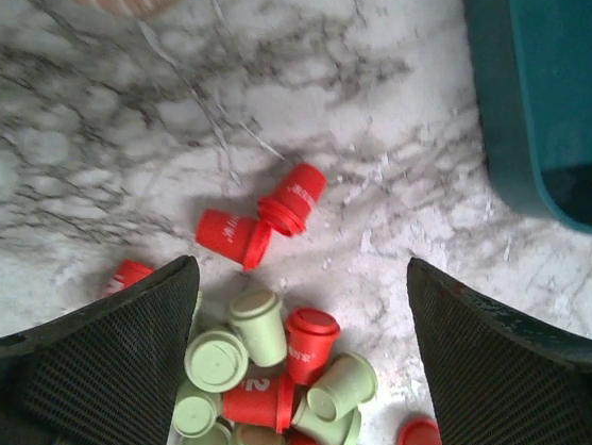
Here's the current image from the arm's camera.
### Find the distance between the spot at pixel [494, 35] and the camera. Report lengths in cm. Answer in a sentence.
The estimated depth of the spot at pixel [494, 35] from the camera is 26.6 centimeters.

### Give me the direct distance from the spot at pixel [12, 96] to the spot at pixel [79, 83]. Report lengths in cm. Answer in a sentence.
distance from the spot at pixel [12, 96] to the spot at pixel [79, 83] is roughly 4.1 centimeters

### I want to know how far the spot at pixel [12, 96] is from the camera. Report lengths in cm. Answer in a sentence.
The estimated depth of the spot at pixel [12, 96] from the camera is 26.4 centimeters.

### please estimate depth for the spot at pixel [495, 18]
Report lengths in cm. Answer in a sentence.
Relative to the camera, the spot at pixel [495, 18] sits at a depth of 26.0 centimeters.

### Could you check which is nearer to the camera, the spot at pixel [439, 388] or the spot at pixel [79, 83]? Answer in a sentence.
The nearer to the camera, of the spot at pixel [439, 388] and the spot at pixel [79, 83], is the spot at pixel [439, 388].

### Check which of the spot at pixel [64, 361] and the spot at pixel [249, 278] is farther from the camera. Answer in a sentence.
Between the spot at pixel [249, 278] and the spot at pixel [64, 361], the one that lies farther from the camera is the spot at pixel [249, 278].

